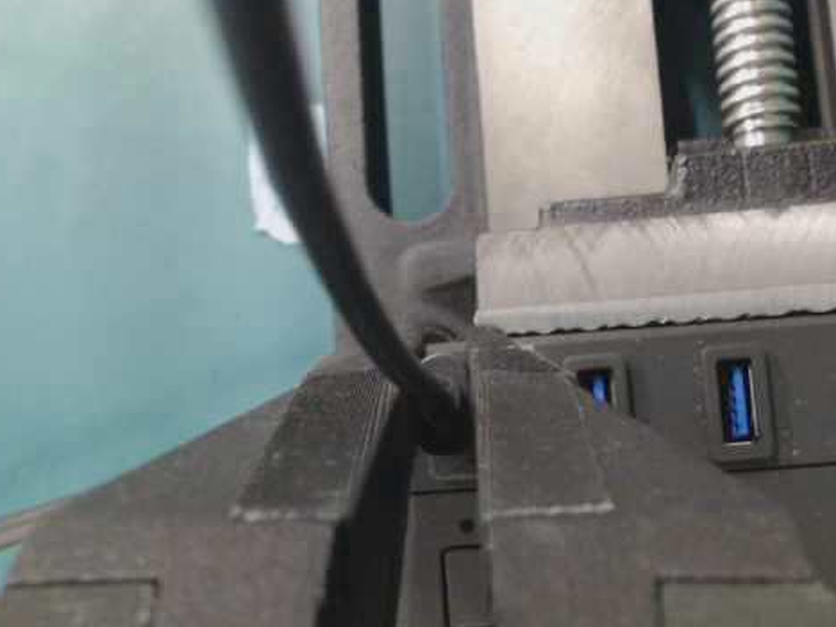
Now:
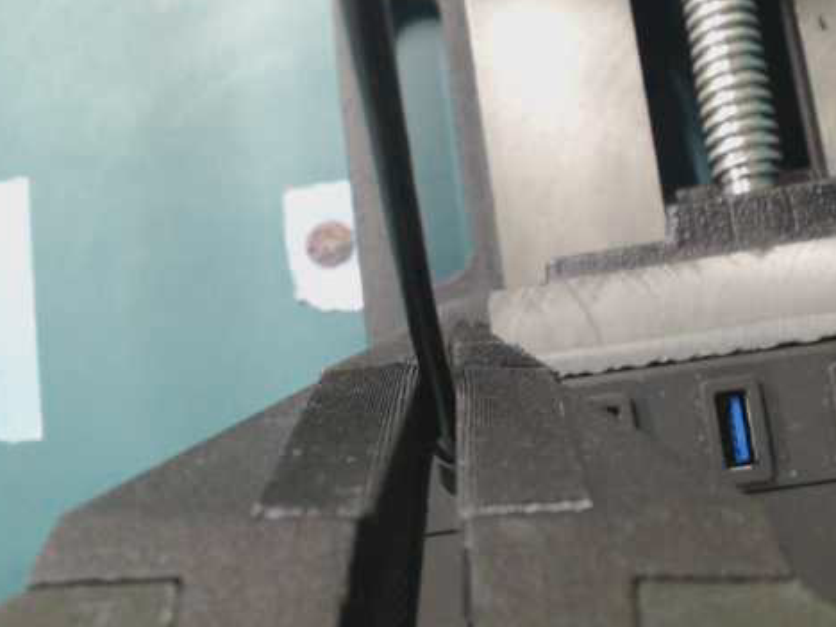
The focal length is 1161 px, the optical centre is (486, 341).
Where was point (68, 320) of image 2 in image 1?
[4, 235]
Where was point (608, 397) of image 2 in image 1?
[600, 357]
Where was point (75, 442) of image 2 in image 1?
[5, 368]
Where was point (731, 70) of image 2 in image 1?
[753, 12]
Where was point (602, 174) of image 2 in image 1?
[603, 116]
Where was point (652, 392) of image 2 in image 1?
[650, 355]
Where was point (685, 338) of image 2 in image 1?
[688, 299]
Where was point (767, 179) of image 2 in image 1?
[783, 133]
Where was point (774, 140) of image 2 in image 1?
[793, 91]
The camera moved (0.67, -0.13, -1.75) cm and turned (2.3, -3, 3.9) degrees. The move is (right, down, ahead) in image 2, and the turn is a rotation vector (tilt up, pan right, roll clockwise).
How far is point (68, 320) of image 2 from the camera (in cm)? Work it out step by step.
Match in image 1: (4, 235)
Lens distortion: small
Without the rotation = (4, 235) rotated by (-2.3, 3, -3.9) degrees = (70, 314)
Parallax in y = 314 − 320 = -6 px, too small to triangulate
Depth by eye ≈ 26.7 cm
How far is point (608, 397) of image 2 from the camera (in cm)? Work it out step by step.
Match in image 1: (600, 357)
Lens distortion: small
Without the rotation = (600, 357) rotated by (-2.3, 3, -3.9) degrees = (664, 394)
Parallax in x = 664 − 608 = 56 px
Pixels from centre = 664 − 486 = 178 px
Depth = (focal length × move right − pixels from centre × move ahead) ÷ parallax = (1161 × 0.67 − 178 × (-1.75)) ÷ 56 = (777.87 − (-311.5)) ÷ 56 = 1089.37 ÷ 56 = 19.5 cm
